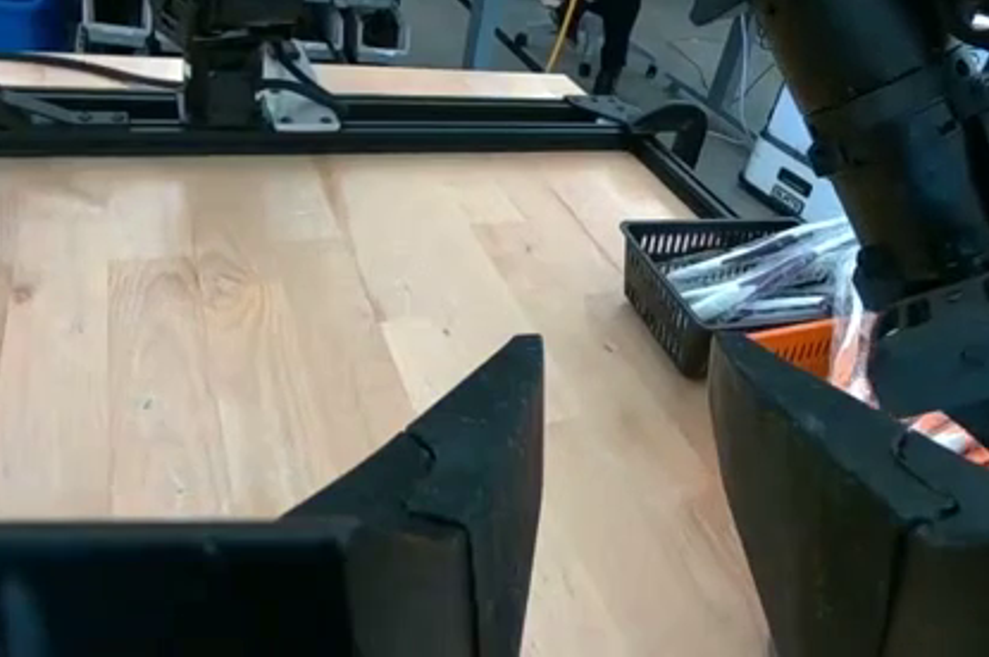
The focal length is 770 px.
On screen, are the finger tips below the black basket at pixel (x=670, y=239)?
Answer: Yes
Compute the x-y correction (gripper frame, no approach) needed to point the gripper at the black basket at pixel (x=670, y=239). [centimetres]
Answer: Right 7.2cm / down 13.5cm
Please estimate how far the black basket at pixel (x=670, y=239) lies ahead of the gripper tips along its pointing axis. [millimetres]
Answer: Approx. 398mm
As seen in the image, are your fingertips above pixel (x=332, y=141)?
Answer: No
